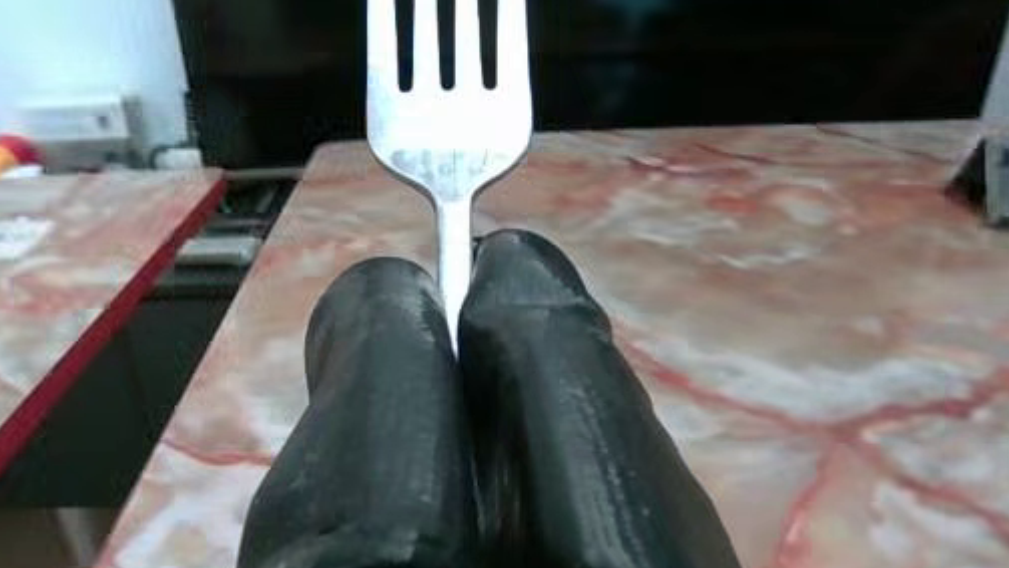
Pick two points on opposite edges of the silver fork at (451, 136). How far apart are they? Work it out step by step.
True size ~ 2.3 cm
Edge pixels: (368, 136), (528, 136)
Apparent size = 528 - 368 = 160 px
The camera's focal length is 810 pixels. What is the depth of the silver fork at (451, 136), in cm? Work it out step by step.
Depth = focal length * true size / apparent size = 810 * 2.3 / 160 = 11.6 cm
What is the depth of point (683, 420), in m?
0.373
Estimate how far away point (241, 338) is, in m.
0.464
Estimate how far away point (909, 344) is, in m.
0.429
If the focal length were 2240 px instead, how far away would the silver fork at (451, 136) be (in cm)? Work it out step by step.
Depth = focal length * true size / apparent size = 2240 * 2.3 / 160 = 32.2 cm
